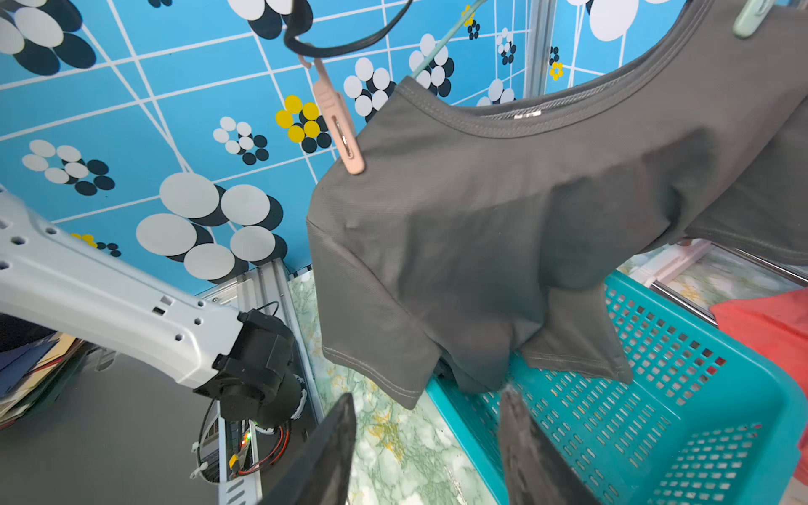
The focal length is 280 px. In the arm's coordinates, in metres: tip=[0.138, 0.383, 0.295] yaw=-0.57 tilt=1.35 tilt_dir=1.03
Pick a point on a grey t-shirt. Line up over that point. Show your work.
Grey t-shirt: at (469, 243)
Going straight down, the gripper lands: below the image
Gap right in the image ≈ 0.034 m
Gap up in the image ≈ 0.143 m
Image right, in the arm's axes = (cos(yaw), sin(yaw)) = (cos(-0.57), sin(-0.57)) = (0.842, -0.540)
Image up, in the arm's axes = (-sin(yaw), cos(yaw)) = (0.540, 0.842)
Move = gap right · image right + gap up · image up = 0.034 · (0.842, -0.540) + 0.143 · (0.540, 0.842) = (0.106, 0.102) m
New position = tip + move = (0.138, 0.383) + (0.106, 0.102) = (0.244, 0.485) m
Length of the move = √(0.106² + 0.102²) = 0.147 m
Already lined up (within 0.02 m)? 0.147 ≥ 0.02, so no
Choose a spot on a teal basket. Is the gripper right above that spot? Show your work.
Teal basket: at (688, 437)
Going straight down, the gripper lands: below the image
Gap right in the image ≈ 0.258 m
Gap up in the image ≈ 0.073 m
Image right, in the arm's axes = (cos(yaw), sin(yaw)) = (cos(-0.57), sin(-0.57)) = (0.842, -0.540)
Image up, in the arm's axes = (-sin(yaw), cos(yaw)) = (0.540, 0.842)
Move = gap right · image right + gap up · image up = 0.258 · (0.842, -0.540) + 0.073 · (0.540, 0.842) = (0.257, -0.078) m
New position = tip + move = (0.138, 0.383) + (0.257, -0.078) = (0.395, 0.305) m
Length of the move = √(0.257² + (-0.078)²) = 0.269 m
Lined up (within 0.02 m)? 0.269 ≥ 0.02, so no
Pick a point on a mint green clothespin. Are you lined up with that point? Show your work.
Mint green clothespin: at (747, 23)
Going straight down, the gripper lands: below the image
Gap right in the image ≈ 0.221 m
Gap up in the image ≈ 0.188 m
Image right, in the arm's axes = (cos(yaw), sin(yaw)) = (cos(-0.57), sin(-0.57)) = (0.842, -0.540)
Image up, in the arm's axes = (-sin(yaw), cos(yaw)) = (0.540, 0.842)
Move = gap right · image right + gap up · image up = 0.221 · (0.842, -0.540) + 0.188 · (0.540, 0.842) = (0.288, 0.039) m
New position = tip + move = (0.138, 0.383) + (0.288, 0.039) = (0.426, 0.422) m
Length of the move = √(0.288² + 0.039²) = 0.291 m
Lined up (within 0.02 m)? 0.291 ≥ 0.02, so no
